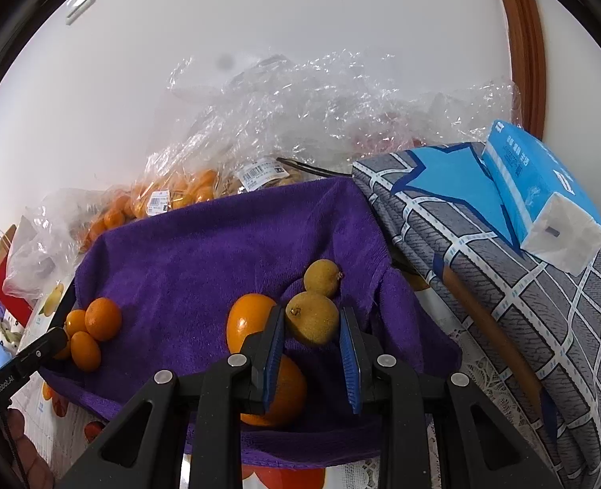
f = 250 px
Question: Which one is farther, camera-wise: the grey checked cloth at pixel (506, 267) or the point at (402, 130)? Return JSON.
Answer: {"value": "point at (402, 130)"}

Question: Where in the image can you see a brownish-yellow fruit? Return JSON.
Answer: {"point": [312, 317]}

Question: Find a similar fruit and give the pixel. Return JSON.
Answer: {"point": [322, 277]}

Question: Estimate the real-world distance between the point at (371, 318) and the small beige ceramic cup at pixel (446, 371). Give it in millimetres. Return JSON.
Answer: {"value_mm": null}

